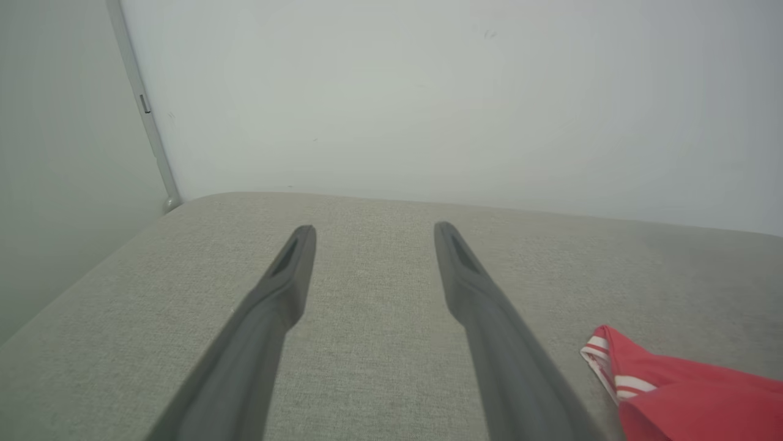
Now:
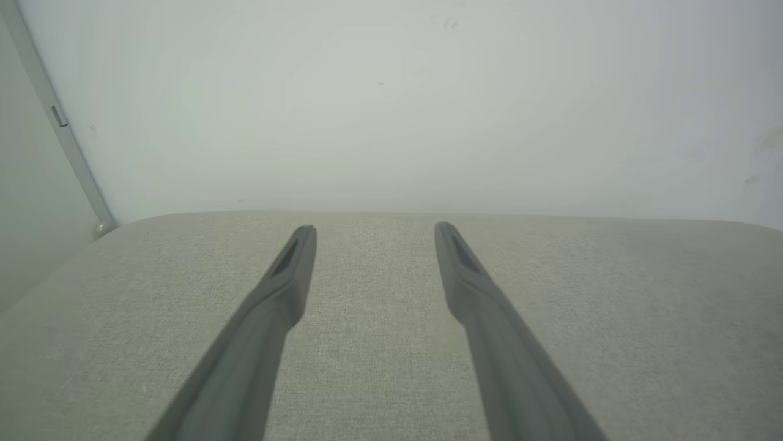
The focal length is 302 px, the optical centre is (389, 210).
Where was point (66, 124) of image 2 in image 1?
[150, 110]
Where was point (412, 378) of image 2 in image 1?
[438, 331]
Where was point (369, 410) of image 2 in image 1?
[403, 348]
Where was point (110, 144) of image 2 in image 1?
[184, 131]
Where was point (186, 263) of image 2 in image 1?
[253, 230]
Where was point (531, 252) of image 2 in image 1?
[551, 248]
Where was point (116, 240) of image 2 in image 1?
[192, 209]
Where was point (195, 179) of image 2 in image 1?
[252, 166]
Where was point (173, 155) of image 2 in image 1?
[236, 144]
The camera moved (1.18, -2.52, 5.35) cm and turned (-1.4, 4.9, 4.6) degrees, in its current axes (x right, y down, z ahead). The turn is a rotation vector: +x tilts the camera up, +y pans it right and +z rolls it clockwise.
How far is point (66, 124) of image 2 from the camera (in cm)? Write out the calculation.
Same point in image 1: (150, 110)
Lens distortion: too large to triangulate
Depth ≈ 51.1 cm
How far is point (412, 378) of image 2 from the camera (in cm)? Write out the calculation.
Same point in image 1: (438, 331)
Lens distortion: small
With the camera's turn undone = (438, 331) rotated by (1.4, -4.9, -4.6) degrees = (421, 318)
Shift in y = 318 - 378 = -60 px
Pixels from centre = 318 - 210 = 108 px
Depth = (focal length * move down - pixels from centre * move ahead) / shift = (302 * (-2.52) - 108 * 5.35) / (-60) = (-761.04 - 577.8) / (-60) = -1338.84 / (-60) = 22.3 cm
